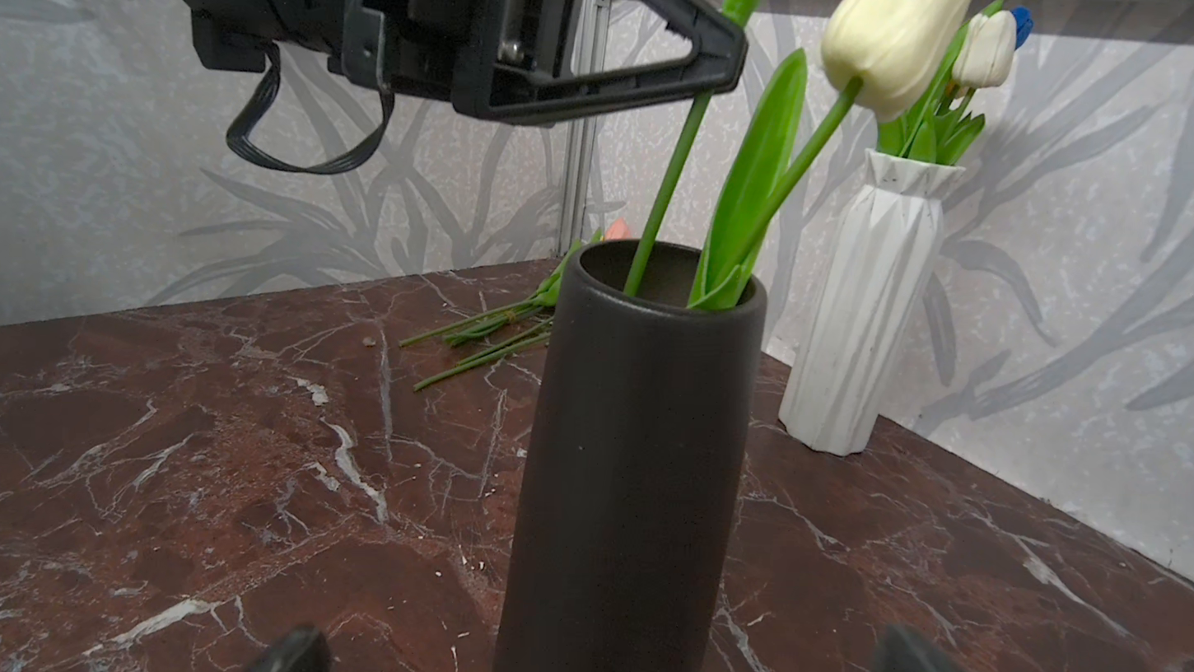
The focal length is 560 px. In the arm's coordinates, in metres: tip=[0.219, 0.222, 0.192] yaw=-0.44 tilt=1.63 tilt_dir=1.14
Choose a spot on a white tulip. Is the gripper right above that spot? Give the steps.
White tulip: at (897, 23)
Where the gripper would land: below the image
Gap right in the image ≈ 0.068 m
Gap up in the image ≈ 0.096 m
Image right, in the arm's axes = (cos(yaw), sin(yaw)) = (cos(-0.44), sin(-0.44)) = (0.905, -0.426)
Image up, in the arm's axes = (-sin(yaw), cos(yaw)) = (0.426, 0.905)
Move = gap right × image right + gap up × image up = 0.068 × (0.905, -0.426) + 0.096 × (0.426, 0.905) = (0.102, 0.058) m
Target = tip + move = (0.219, 0.222) + (0.102, 0.058) = (0.321, 0.280) m
Distance to move = √(0.102² + 0.058²) = 0.117 m
Lined up (within 0.02 m)? 0.117 ≥ 0.02, so no
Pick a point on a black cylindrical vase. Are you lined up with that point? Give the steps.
Black cylindrical vase: at (628, 520)
Where the gripper would land: below the image
Gap right in the image ≈ 0.020 m
Gap up in the image ≈ 0.082 m
Image right, in the arm's axes = (cos(yaw), sin(yaw)) = (cos(-0.44), sin(-0.44)) = (0.905, -0.426)
Image up, in the arm's axes = (-sin(yaw), cos(yaw)) = (0.426, 0.905)
Move = gap right × image right + gap up × image up = 0.020 × (0.905, -0.426) + 0.082 × (0.426, 0.905) = (0.053, 0.066) m
Target = tip + move = (0.219, 0.222) + (0.053, 0.066) = (0.272, 0.288) m
Distance to move = √(0.053² + 0.066²) = 0.085 m
Lined up (within 0.02 m)? 0.085 ≥ 0.02, so no
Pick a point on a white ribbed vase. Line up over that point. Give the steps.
White ribbed vase: at (865, 314)
Where the gripper would land: below the image
Gap right in the image ≈ 0.234 m
Gap up in the image ≈ 0.351 m
Image right, in the arm's axes = (cos(yaw), sin(yaw)) = (cos(-0.44), sin(-0.44)) = (0.905, -0.426)
Image up, in the arm's axes = (-sin(yaw), cos(yaw)) = (0.426, 0.905)
Move = gap right × image right + gap up × image up = 0.234 × (0.905, -0.426) + 0.351 × (0.426, 0.905) = (0.361, 0.218) m
Target = tip + move = (0.219, 0.222) + (0.361, 0.218) = (0.580, 0.440) m
Distance to move = √(0.361² + 0.218²) = 0.422 m
Already lined up (within 0.02 m)? 0.422 ≥ 0.02, so no
